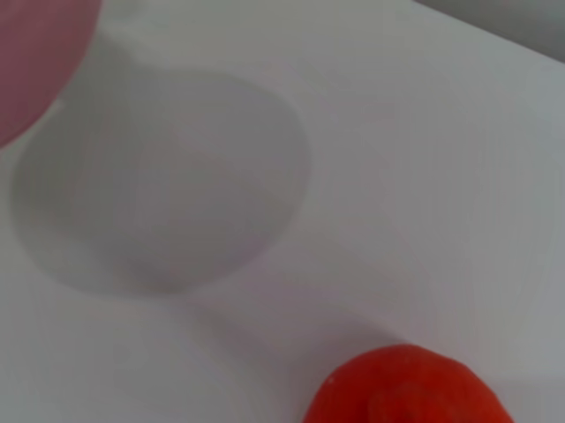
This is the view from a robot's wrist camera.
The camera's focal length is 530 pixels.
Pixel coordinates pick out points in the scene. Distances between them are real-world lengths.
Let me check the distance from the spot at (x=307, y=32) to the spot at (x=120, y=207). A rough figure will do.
7 in
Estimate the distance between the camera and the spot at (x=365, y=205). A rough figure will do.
12 in
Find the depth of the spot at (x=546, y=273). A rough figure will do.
12 in
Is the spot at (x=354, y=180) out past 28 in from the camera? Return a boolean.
false
